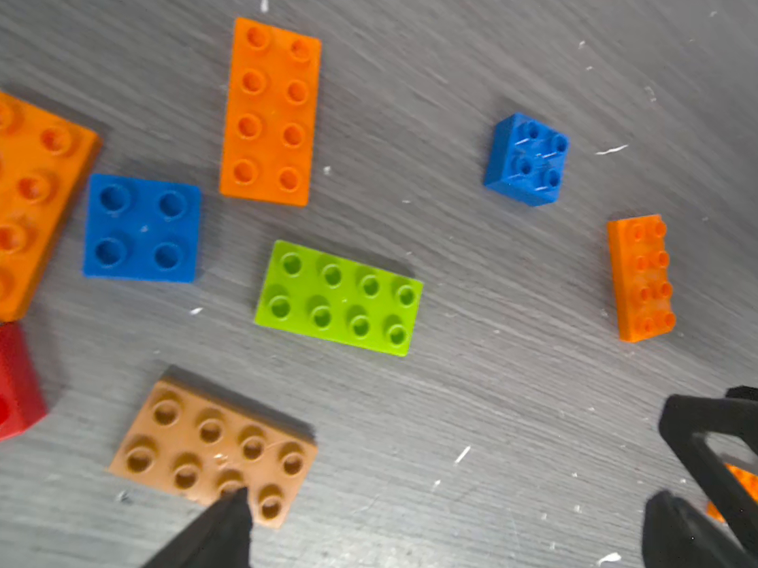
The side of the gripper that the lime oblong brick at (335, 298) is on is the left.
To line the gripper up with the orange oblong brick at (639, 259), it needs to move 11 centimetres to the right.
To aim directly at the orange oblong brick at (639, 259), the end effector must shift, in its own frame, down.
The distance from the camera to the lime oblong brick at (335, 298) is 19 centimetres.
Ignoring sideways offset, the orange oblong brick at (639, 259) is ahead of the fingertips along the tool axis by 16 centimetres.
